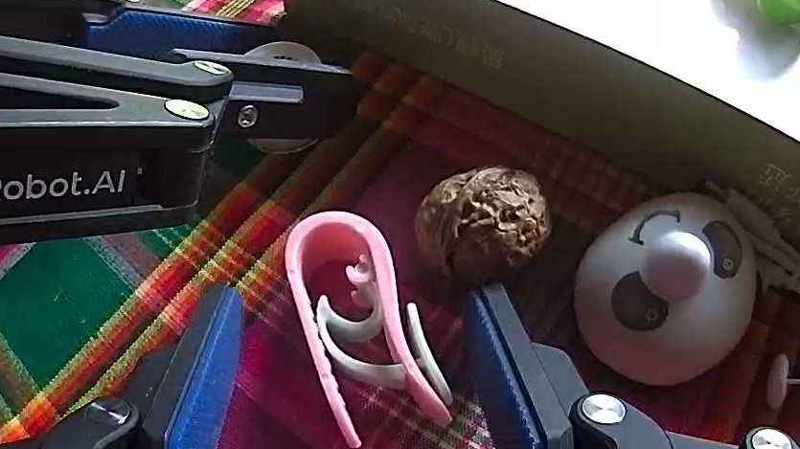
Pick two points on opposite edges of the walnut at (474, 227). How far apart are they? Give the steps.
Real size ≈ 2.9 cm
Edges: (417, 247), (546, 204)
Size in the image = sqrt((546 - 417)^2 + (247 - 204)^2) = 136 px
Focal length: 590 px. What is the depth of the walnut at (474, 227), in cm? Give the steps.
Distance from the camera = focal length * real size / size in the image = 590 * 2.9 / 136 = 12.6 cm
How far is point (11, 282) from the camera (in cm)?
14.2
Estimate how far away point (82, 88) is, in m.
0.086
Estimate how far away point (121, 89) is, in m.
0.097
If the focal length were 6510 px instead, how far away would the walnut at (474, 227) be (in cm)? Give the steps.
Distance from the camera = focal length * real size / size in the image = 6510 * 2.9 / 136 = 138.8 cm
